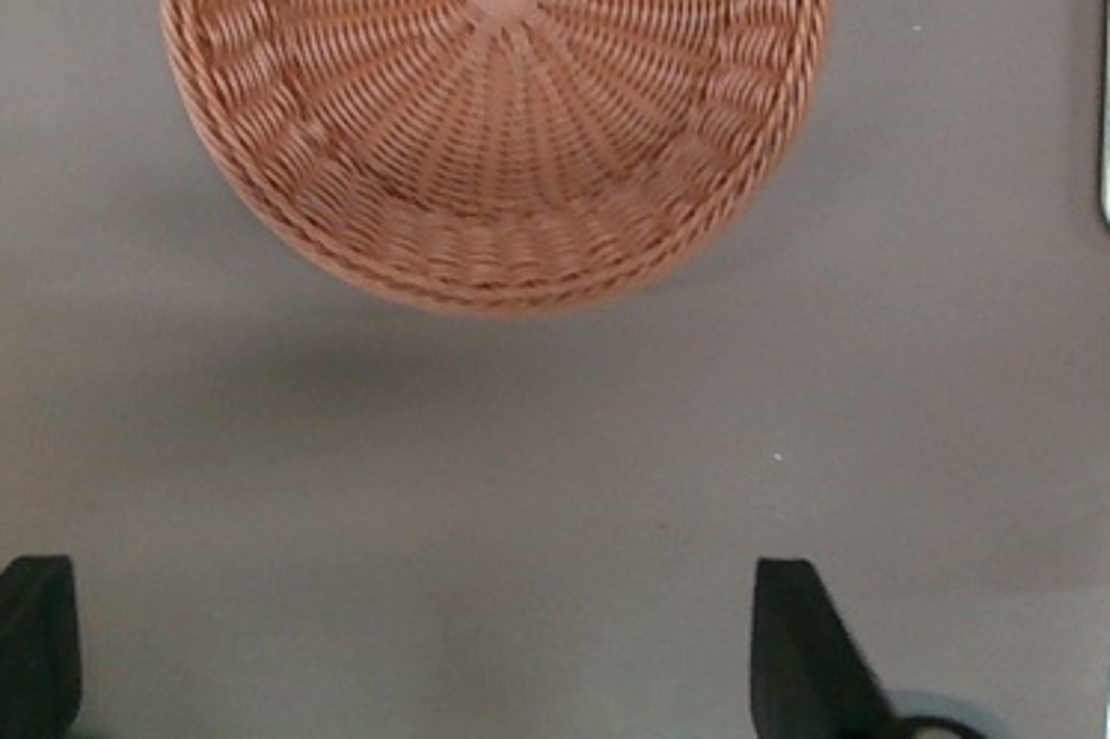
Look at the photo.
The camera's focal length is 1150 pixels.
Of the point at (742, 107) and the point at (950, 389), the point at (950, 389) is lower.
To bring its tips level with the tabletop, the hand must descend 42.0 cm.
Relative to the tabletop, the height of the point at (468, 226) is 2.0 cm.
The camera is 56.5 cm above the tabletop.
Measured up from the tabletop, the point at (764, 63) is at 4.1 cm.
